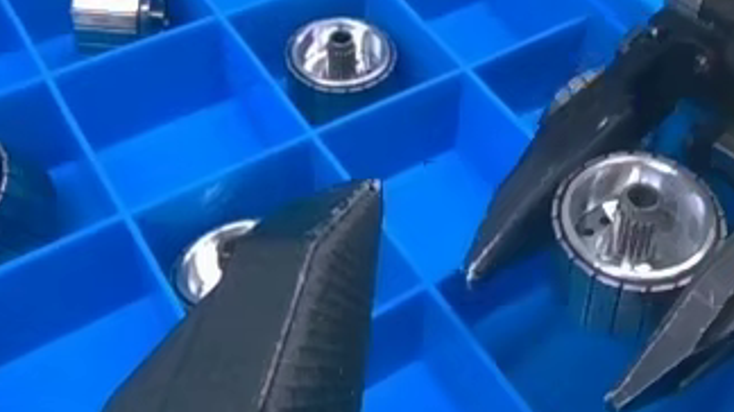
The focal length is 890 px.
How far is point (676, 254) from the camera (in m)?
0.177
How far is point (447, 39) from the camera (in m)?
0.316
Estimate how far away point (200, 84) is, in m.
0.276
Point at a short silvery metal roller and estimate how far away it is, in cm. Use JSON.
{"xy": [639, 225], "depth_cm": 18.0}
